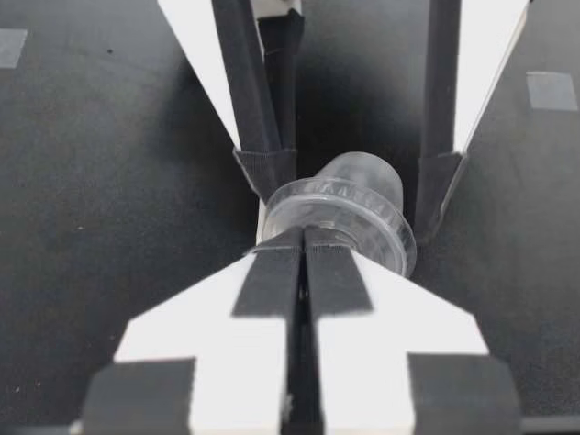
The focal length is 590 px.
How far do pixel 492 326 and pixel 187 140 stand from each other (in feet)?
0.39

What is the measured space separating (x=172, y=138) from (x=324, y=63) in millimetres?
65

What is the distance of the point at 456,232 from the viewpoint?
0.643 ft

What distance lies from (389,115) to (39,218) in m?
0.13

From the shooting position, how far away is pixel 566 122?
21.7 cm

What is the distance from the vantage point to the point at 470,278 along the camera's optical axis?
0.19m

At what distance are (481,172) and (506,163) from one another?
1.0cm

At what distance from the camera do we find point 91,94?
8.47 inches

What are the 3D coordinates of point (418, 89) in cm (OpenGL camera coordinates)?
(4.9, 4.9, -22.0)

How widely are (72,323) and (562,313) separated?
0.15 meters

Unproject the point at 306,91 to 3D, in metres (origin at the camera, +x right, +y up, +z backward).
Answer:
(0.006, 0.047, -0.218)

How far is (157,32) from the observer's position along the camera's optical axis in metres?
0.23

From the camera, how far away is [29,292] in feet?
0.60

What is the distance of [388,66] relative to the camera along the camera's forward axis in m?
0.23

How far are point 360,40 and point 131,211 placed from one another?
11.0cm

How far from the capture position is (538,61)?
0.750ft

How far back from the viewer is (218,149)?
0.21 m

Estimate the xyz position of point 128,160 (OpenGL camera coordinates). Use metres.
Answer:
(-0.056, 0.020, -0.204)
